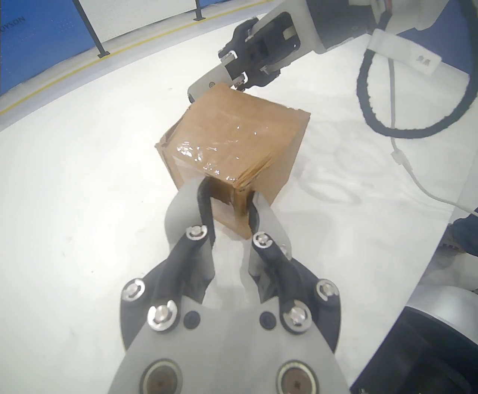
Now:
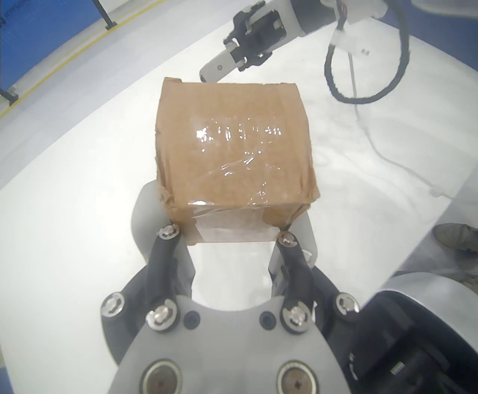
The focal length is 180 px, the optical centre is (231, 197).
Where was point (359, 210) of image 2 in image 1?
[380, 179]
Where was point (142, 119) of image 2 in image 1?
[116, 99]
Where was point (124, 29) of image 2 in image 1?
[117, 58]
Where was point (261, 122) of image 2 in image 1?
moved
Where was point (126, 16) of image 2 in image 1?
[120, 47]
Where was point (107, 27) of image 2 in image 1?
[100, 56]
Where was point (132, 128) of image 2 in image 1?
[103, 107]
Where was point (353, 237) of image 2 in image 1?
[380, 210]
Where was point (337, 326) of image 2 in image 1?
on the gripper
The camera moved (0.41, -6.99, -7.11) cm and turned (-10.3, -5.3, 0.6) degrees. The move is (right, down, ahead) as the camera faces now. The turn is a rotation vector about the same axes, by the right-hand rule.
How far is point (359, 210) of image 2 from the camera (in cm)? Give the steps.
In image 1: (380, 179)
Lens distortion: too large to triangulate
Estimated depth ≈ 23.4 cm
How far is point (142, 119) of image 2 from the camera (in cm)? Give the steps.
In image 1: (116, 99)
Lens distortion: too large to triangulate
Estimated depth ≈ 36.9 cm
